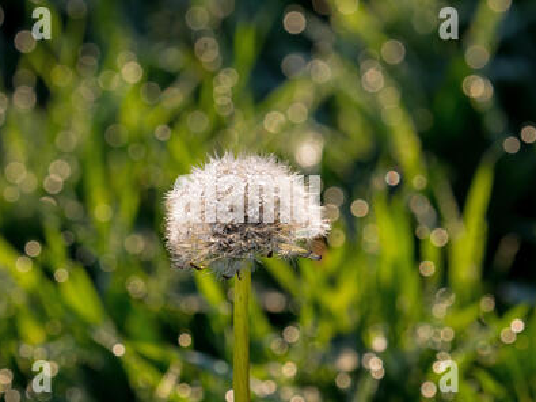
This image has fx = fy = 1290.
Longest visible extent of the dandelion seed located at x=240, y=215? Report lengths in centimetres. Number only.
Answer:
3.8
